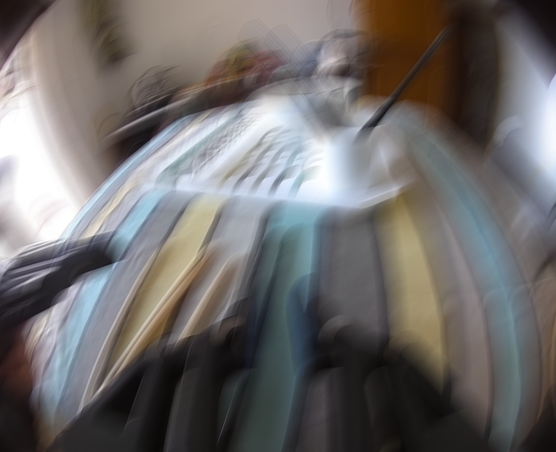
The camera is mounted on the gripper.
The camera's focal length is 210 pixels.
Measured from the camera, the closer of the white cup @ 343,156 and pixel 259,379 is pixel 259,379.
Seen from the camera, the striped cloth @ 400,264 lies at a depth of 14.7 cm.
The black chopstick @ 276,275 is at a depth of 15.8 cm.
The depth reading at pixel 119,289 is 16.6 cm.
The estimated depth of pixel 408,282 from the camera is 13.6 cm.
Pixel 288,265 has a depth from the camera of 16.3 cm.
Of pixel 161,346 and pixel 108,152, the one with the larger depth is pixel 108,152.
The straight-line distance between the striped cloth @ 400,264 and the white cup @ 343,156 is 9.9 cm.
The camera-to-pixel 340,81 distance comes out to 126.1 cm.
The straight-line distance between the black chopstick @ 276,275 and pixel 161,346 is 10.4 cm.
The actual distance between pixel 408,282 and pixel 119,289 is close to 25.8 cm.
